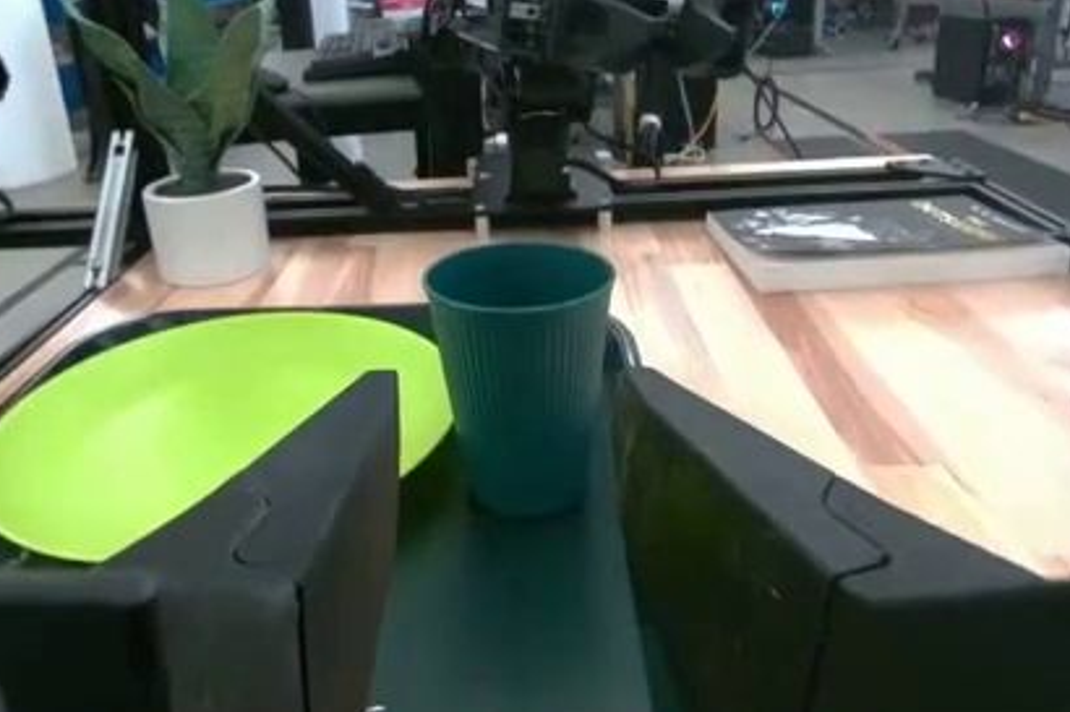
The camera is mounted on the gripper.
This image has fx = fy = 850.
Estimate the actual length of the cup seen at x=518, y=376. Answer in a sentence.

Along its longest axis, the cup seen at x=518, y=376 measures 12.4 centimeters.

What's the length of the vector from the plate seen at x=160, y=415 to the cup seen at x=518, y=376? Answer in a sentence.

The straight-line distance between the plate seen at x=160, y=415 and the cup seen at x=518, y=376 is 24.0 centimeters.

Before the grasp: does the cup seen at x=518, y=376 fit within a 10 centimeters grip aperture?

yes

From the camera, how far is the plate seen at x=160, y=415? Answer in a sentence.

The plate seen at x=160, y=415 has a depth from the camera of 48.1 centimeters.

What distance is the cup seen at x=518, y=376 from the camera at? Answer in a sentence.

The distance from the camera to the cup seen at x=518, y=376 is 33.9 centimeters.

